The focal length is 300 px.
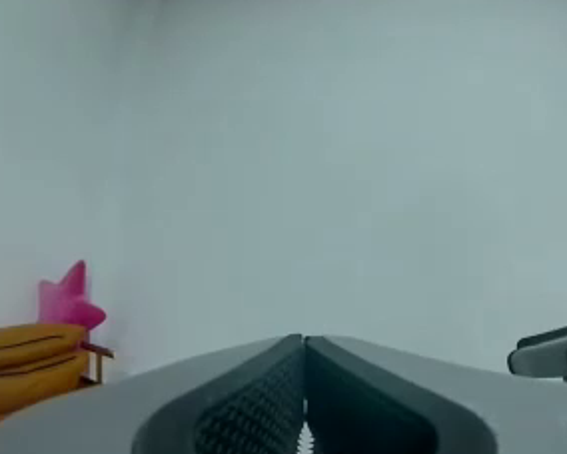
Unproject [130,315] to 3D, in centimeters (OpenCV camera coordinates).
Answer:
(-59.8, 35.3, 111.8)

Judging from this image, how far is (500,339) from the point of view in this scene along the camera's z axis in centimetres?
74.2

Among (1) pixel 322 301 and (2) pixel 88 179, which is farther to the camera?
(2) pixel 88 179

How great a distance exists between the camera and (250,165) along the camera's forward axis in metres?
1.05

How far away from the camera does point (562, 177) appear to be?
0.73 meters

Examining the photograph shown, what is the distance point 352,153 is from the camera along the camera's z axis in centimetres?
94.7

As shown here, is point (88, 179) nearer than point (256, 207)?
No

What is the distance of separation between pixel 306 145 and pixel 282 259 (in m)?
0.39

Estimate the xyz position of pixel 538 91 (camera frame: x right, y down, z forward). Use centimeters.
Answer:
(87.9, -44.9, 77.8)

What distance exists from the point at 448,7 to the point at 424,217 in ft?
2.83

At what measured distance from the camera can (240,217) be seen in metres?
1.03

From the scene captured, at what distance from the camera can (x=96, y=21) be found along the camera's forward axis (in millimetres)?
1096

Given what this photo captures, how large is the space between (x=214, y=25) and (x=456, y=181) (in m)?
1.24

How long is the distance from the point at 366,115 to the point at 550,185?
0.65 m

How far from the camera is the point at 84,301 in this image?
0.93 metres

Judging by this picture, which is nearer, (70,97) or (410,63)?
(410,63)

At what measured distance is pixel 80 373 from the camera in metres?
0.79

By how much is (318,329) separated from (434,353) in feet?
1.14

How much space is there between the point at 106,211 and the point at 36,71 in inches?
25.11

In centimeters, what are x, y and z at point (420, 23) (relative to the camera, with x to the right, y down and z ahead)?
(52.2, -77.2, 93.3)

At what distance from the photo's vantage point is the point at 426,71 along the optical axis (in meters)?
0.91
